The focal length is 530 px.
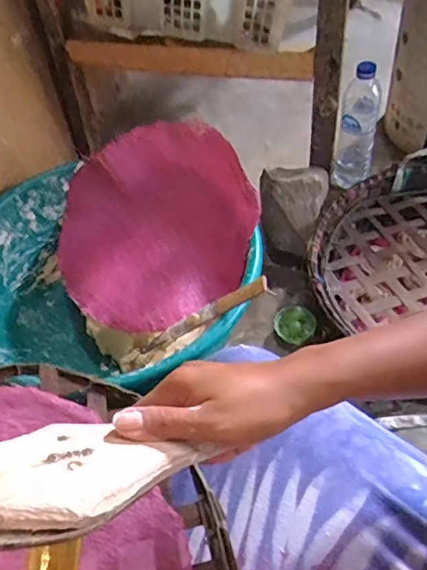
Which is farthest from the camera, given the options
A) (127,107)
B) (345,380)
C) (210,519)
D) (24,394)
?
(127,107)

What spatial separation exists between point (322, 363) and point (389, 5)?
141.8 centimetres

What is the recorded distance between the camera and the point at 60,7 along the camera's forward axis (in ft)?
2.931

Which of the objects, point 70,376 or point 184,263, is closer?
point 70,376

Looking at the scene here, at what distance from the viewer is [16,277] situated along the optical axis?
2.815ft

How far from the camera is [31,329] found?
2.808ft

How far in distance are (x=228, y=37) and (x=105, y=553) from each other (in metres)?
0.740

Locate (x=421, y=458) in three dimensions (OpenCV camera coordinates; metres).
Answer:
(0.199, 0.167, 0.498)

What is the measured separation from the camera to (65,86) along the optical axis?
38.99 inches

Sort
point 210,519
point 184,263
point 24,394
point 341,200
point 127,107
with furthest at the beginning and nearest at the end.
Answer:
point 127,107 → point 341,200 → point 184,263 → point 24,394 → point 210,519

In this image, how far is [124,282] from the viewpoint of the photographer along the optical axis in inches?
30.88

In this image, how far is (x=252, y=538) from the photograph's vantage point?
1.428 ft

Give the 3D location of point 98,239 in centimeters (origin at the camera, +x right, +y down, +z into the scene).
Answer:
(-18.8, -7.4, 86.6)

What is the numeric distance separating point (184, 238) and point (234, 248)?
3.92 inches

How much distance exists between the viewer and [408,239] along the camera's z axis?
881mm

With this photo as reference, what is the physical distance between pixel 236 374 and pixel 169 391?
0.046 meters

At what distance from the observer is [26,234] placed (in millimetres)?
870

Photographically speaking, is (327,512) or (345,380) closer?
(345,380)

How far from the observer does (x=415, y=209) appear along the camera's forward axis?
0.905 m

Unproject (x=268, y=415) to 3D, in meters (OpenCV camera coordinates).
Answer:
(0.034, 0.081, 0.322)

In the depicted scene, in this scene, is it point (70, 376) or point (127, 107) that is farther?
point (127, 107)

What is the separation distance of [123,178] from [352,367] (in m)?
0.619

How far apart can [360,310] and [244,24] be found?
0.459 meters
